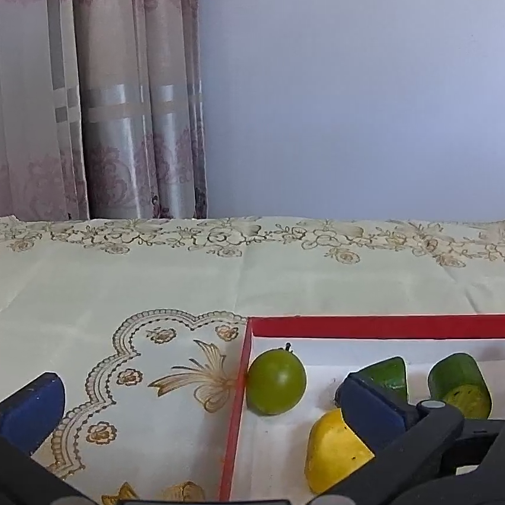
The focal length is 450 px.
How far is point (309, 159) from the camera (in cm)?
114.0
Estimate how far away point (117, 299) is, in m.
0.376
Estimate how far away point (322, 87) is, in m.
1.050
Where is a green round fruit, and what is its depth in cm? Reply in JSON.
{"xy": [274, 375], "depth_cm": 23.1}
